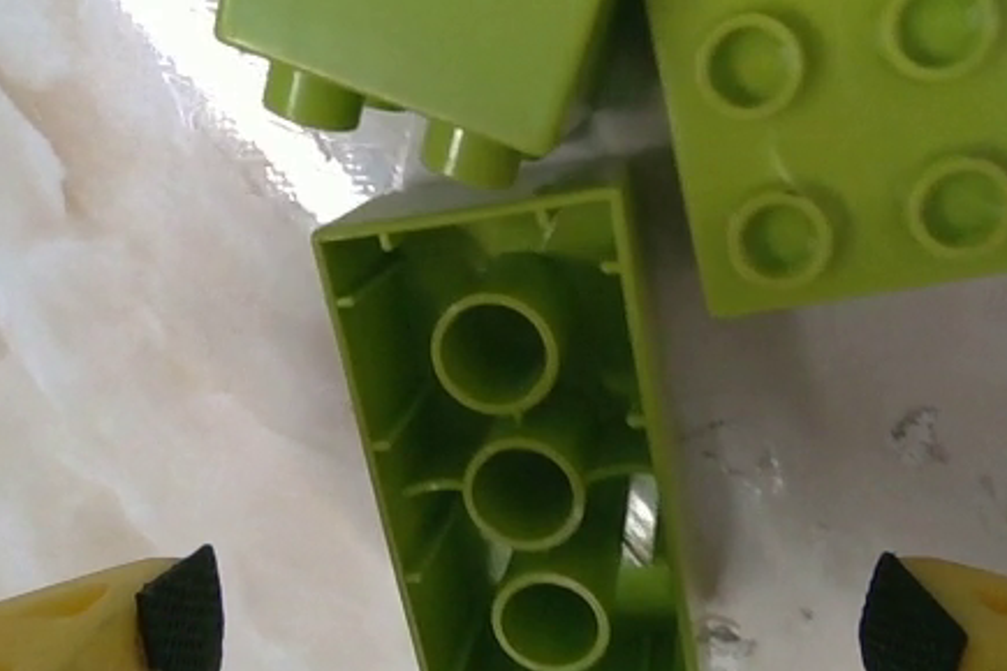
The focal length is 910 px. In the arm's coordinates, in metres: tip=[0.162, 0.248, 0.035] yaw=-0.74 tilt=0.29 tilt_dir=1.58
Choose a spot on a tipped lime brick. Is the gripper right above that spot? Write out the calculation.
Tipped lime brick: at (422, 8)
Spot straight below the gripper: (549, 571)
Gap right in the image ~ -0.008 m
Gap up in the image ~ 0.059 m
Image right, in the arm's axes = (cos(yaw), sin(yaw)) = (cos(-0.74), sin(-0.74)) = (0.738, -0.674)
Image up, in the arm's axes = (-sin(yaw), cos(yaw)) = (0.674, 0.738)
Move = gap right * image right + gap up * image up = -0.008 * (0.738, -0.674) + 0.059 * (0.674, 0.738) = (0.034, 0.049) m
Goal = tip + move = (0.162, 0.248) + (0.034, 0.049) = (0.196, 0.297) m
Length of the move = sqrt(0.034**2 + 0.049**2) = 0.060 m
Lined up (within 0.02 m)? 0.060 >= 0.02, so no
